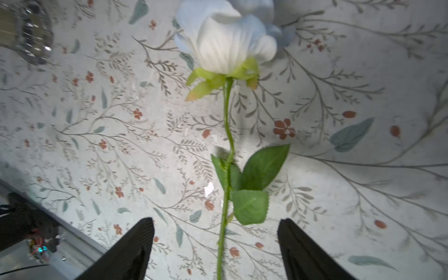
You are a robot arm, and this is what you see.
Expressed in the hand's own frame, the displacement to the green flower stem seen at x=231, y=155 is 13 millimetres to the right, 0 millimetres up and 75 millimetres forward.
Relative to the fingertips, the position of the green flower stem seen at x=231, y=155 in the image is higher.
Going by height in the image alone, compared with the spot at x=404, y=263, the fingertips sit higher.
